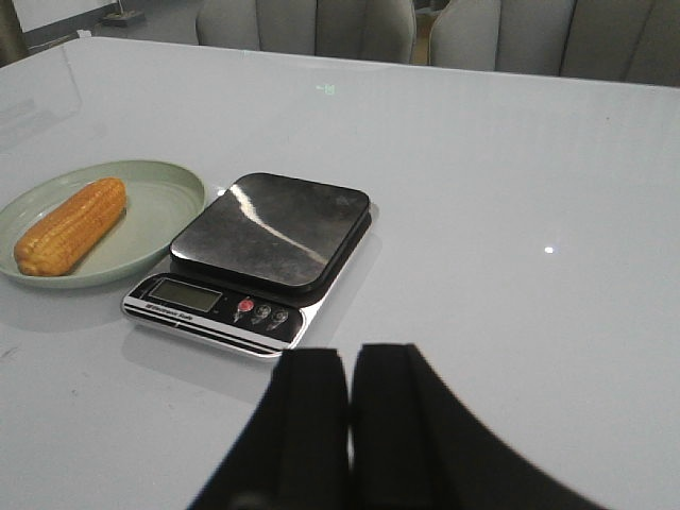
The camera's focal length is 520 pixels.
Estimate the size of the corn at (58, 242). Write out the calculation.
Real span ≈ 12.3 cm
Opposite edges: (21, 270), (125, 192)
Span in pixels = √((125 - 21)² + (270 - 192)²) = 130 px
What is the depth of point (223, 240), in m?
0.435
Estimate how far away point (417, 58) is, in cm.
113.6
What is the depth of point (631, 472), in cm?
31.1
